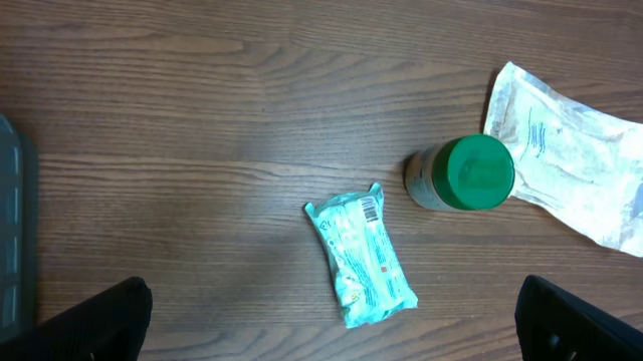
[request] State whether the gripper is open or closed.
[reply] Open
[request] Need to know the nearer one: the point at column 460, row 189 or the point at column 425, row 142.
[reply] point at column 460, row 189
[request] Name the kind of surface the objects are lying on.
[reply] Brown wood-grain surface
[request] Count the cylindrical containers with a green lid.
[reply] There is one cylindrical container with a green lid.
